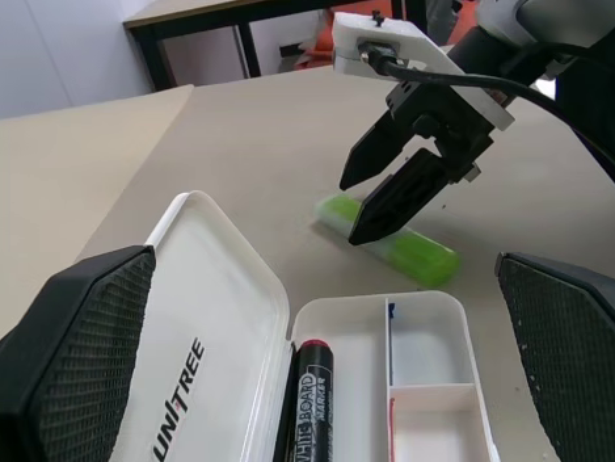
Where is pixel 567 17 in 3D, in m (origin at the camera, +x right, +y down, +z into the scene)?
(0.131, -0.108, 0.262)

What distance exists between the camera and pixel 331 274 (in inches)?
12.26

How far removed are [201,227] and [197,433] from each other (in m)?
0.091

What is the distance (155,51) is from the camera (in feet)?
3.785

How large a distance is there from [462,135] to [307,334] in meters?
0.140

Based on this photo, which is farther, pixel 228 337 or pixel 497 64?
pixel 497 64

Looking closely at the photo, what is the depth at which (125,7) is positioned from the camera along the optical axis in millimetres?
1062

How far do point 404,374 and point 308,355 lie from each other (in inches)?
1.79

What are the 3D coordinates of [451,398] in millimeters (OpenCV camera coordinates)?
(61, 71, 220)

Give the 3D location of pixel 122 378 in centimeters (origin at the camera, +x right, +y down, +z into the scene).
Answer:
(-3.0, 2.4, 8.3)

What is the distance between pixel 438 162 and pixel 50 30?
32.95 inches

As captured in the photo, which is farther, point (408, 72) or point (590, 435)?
point (408, 72)

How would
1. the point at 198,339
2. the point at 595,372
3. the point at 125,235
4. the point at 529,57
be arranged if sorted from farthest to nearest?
the point at 125,235 > the point at 529,57 > the point at 198,339 > the point at 595,372

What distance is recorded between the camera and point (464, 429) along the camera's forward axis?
0.213m

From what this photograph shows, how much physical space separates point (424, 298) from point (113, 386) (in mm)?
211

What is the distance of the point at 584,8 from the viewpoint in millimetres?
256

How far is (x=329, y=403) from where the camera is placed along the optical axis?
0.745 ft

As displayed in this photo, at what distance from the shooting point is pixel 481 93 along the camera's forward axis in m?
0.277

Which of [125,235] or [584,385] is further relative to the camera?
[125,235]

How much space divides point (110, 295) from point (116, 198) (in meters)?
0.404

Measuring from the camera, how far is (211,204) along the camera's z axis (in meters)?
0.241

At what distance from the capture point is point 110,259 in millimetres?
87

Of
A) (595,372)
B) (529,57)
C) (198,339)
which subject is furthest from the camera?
(529,57)
